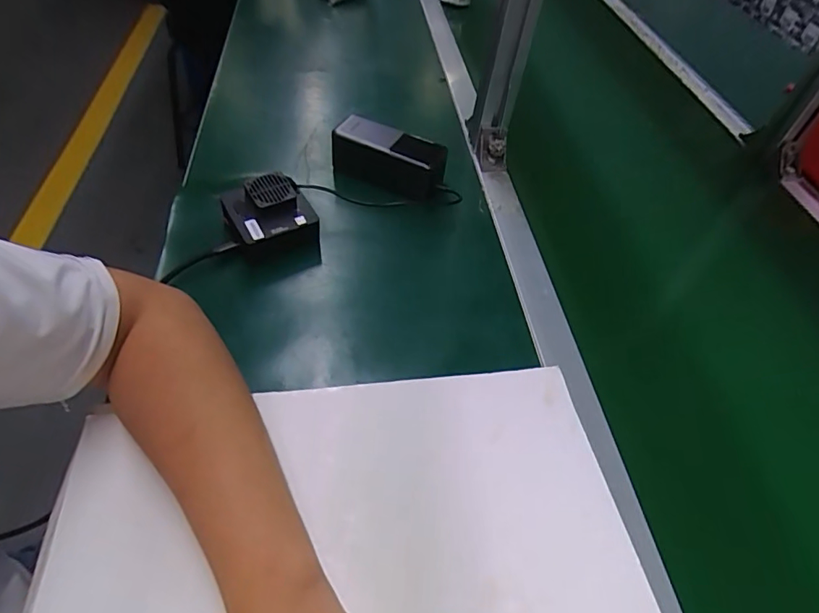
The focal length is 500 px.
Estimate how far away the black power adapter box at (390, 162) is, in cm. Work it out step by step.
Endpoints: (332, 138), (443, 177)
Physical span ≈ 14.3 cm
Span in pixels = √((443 − 332)² + (177 − 138)²) = 118 px
Distance from the camera = focal length × physical span / span in pixels = 500 × 14.3 / 118 = 60.6 cm
